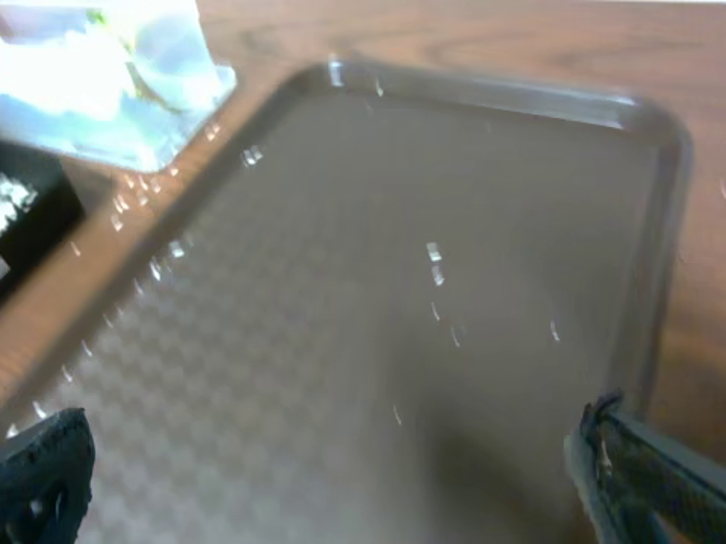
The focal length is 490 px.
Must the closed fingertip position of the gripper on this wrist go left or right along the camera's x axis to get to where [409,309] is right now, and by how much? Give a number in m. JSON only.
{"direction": "right", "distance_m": 0.034}

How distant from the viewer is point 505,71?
1.331 ft

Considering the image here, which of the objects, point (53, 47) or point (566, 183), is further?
point (53, 47)

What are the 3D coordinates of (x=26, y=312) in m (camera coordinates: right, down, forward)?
(-0.230, 0.028, 0.317)

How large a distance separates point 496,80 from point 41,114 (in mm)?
375

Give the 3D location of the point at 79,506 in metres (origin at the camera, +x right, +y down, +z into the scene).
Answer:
(-0.054, 0.045, 0.089)

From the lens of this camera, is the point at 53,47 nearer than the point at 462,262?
No

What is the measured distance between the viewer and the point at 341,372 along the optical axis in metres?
0.263

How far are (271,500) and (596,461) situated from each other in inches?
7.13

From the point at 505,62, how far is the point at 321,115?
0.521 ft

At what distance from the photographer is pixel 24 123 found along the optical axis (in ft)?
1.350

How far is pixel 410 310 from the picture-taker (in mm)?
281

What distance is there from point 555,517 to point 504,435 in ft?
0.125

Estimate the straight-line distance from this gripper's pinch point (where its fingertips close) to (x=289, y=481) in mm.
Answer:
156

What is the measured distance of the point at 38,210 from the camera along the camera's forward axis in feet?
1.075

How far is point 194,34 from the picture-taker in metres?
0.397

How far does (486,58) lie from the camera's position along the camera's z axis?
0.421 meters

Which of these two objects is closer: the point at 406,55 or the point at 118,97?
the point at 118,97

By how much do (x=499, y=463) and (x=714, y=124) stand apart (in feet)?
0.901

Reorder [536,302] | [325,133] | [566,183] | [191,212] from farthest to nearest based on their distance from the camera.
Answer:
[325,133]
[191,212]
[566,183]
[536,302]

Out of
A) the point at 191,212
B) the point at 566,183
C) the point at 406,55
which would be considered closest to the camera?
the point at 566,183

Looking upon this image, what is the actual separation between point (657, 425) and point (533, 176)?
167 mm

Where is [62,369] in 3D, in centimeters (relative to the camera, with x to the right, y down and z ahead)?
(-18.2, 5.9, 28.4)

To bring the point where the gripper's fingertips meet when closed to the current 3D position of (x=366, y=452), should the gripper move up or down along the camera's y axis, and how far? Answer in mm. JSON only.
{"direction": "down", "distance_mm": 53}

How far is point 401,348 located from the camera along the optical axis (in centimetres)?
26.8

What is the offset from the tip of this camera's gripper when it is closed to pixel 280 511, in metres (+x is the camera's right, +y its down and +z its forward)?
(-0.031, 0.077, 0.131)

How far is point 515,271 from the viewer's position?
289mm
